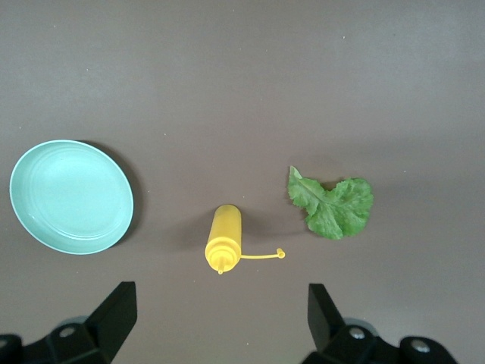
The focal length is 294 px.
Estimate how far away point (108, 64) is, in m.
0.447
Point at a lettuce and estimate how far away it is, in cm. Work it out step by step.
Pixel: (332, 205)
Edges: (290, 199), (369, 213)
Span in the image = sqrt((369 - 290)**2 + (213 - 199)**2) = 80 px
True span ~ 14.3 cm
Depth = focal length * true span / span in the image = 294 * 14.3 / 80 = 52.6 cm
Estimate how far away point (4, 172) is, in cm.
48.9
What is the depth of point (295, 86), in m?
0.461
